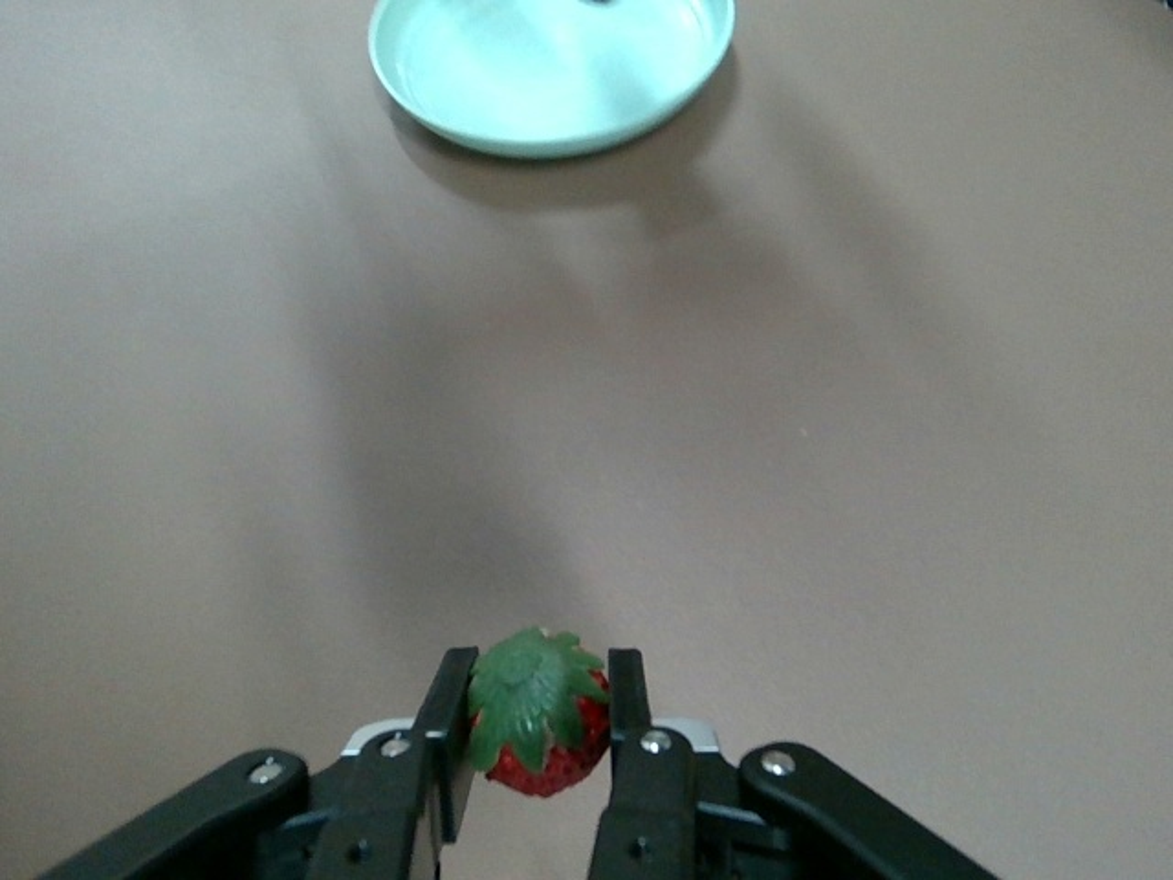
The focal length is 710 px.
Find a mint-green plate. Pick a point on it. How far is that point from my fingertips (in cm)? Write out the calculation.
Where the fingertips would meet: at (544, 701), depth ≈ 16.4 cm
Mint-green plate: at (550, 83), depth ≈ 38.4 cm
Ahead = object depth − fingertip depth = 38.4 − 16.4 = 22.0 cm
Right of the fingertips ≈ -1.1 cm
Down from the fingertips ≈ -25.5 cm
Distance = √(ahead² + right² + down²) = √(22.0² + (-1.1)² + (-25.5)²) = 33.7 cm
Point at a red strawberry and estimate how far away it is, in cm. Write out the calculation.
Position in the image: (537, 736)
Edges: (537, 627), (537, 796)
Apparent size = 796 − 627 = 169 px
Actual size ≈ 3.2 cm
Distance from the camera = focal length × actual size ÷ apparent size = 710 × 3.2 ÷ 169 = 13.4 cm
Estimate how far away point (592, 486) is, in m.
0.29
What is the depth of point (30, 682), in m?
0.26
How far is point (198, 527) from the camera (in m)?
0.29
